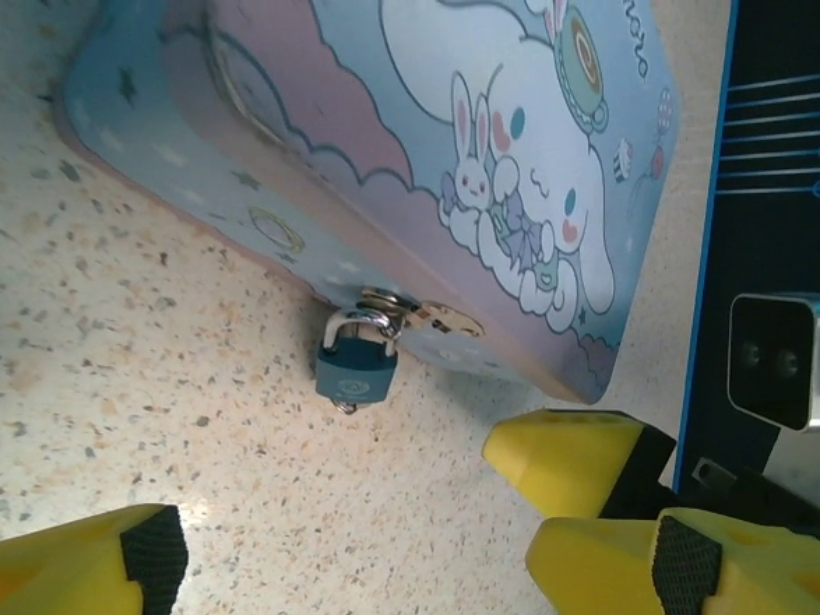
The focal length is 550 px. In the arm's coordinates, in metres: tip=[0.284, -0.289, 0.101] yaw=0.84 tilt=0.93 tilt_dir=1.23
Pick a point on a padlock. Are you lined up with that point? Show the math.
Padlock: at (355, 366)
Spot straight below the gripper: (162, 425)
Error right in the image ≈ 0.050 m
Error up in the image ≈ 0.012 m
Image right, in the arm's axes = (cos(yaw), sin(yaw)) = (cos(0.84), sin(0.84)) = (0.667, 0.745)
Image up, in the arm's axes = (-sin(yaw), cos(yaw)) = (-0.745, 0.667)
Move = error right · image right + error up · image up = 0.050 · (0.667, 0.745) + 0.012 · (-0.745, 0.667) = (0.024, 0.045) m
Goal = tip + move = (0.284, -0.289) + (0.024, 0.045) = (0.308, -0.244) m
Length of the move = √(0.024² + 0.045²) = 0.051 m
Lined up (within 0.02 m)? 0.051 ≥ 0.02, so no
